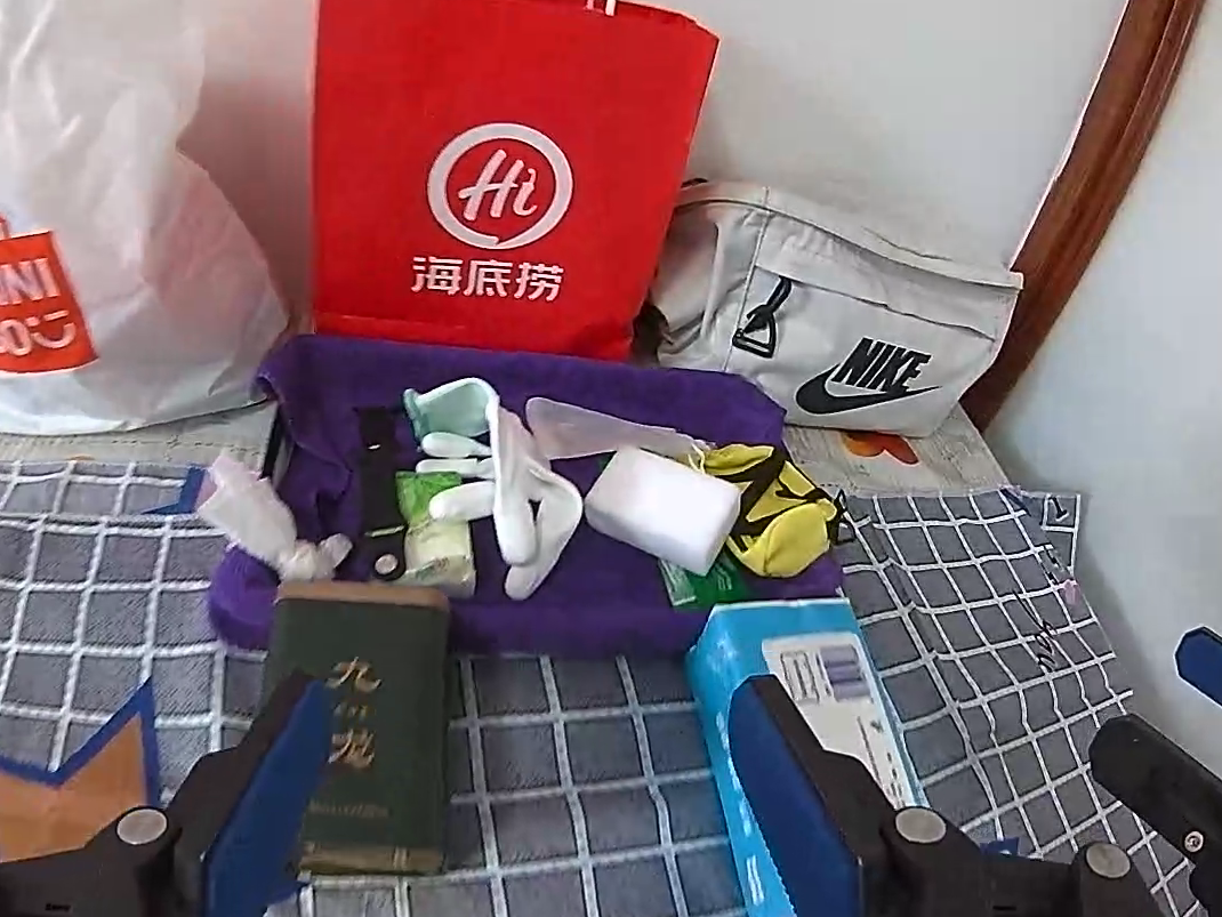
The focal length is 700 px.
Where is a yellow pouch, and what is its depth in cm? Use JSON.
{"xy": [777, 511], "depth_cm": 41.4}
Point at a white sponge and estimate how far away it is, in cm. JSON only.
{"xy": [660, 504], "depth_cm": 40.2}
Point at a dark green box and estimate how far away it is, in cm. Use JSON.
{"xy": [370, 729], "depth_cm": 26.5}
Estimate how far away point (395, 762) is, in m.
0.259
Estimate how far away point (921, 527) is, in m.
0.505
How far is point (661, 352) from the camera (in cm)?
55.7
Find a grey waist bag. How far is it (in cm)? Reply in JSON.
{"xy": [849, 329], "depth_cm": 48.6}
